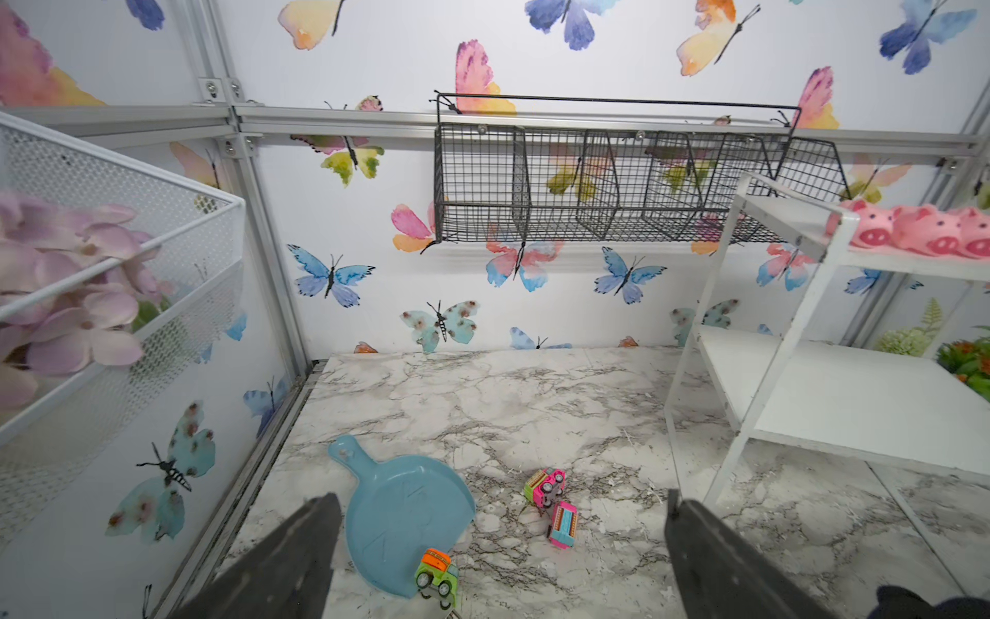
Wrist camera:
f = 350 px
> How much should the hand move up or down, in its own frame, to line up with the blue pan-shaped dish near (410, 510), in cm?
Down: 29.7 centimeters
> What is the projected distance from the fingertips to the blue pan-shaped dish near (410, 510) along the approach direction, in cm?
21.2 centimeters
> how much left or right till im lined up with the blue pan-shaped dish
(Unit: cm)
Left: 10.7 centimeters
